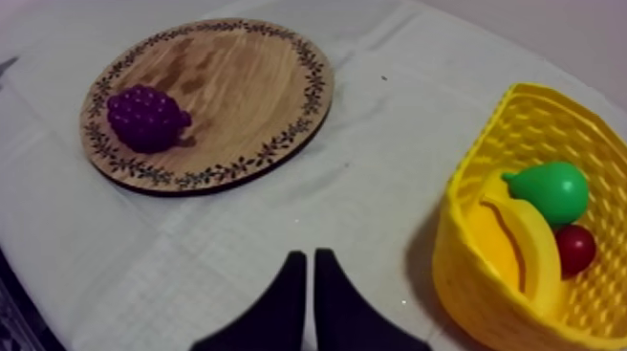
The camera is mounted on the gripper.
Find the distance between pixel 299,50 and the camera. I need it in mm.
444 millimeters

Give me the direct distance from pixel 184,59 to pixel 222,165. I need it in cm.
20.1 centimeters

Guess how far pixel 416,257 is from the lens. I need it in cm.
29.3 centimeters

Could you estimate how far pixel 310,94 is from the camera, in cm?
39.2 centimeters

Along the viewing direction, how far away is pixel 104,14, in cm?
52.7 centimeters

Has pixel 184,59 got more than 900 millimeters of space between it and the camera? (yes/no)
no

